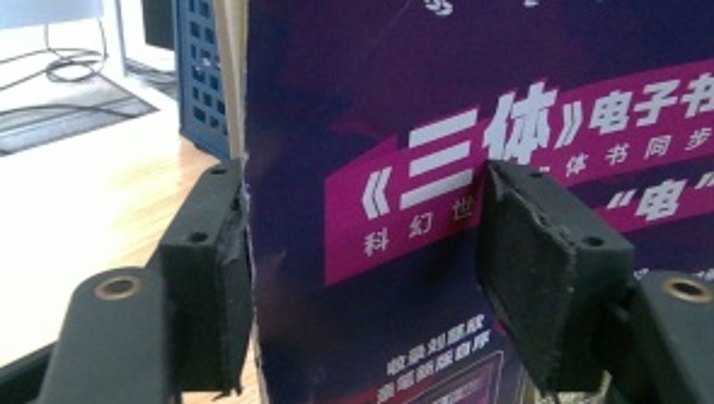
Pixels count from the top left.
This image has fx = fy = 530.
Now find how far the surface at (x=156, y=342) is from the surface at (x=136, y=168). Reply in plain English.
It comes to 15.1 inches.
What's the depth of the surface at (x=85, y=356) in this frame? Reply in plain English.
2.4 inches.
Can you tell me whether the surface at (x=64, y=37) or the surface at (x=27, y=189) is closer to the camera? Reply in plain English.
The surface at (x=27, y=189) is in front.
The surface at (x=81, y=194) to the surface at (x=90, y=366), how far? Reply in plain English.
About 14.2 inches.
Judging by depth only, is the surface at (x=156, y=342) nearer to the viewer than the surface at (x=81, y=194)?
yes
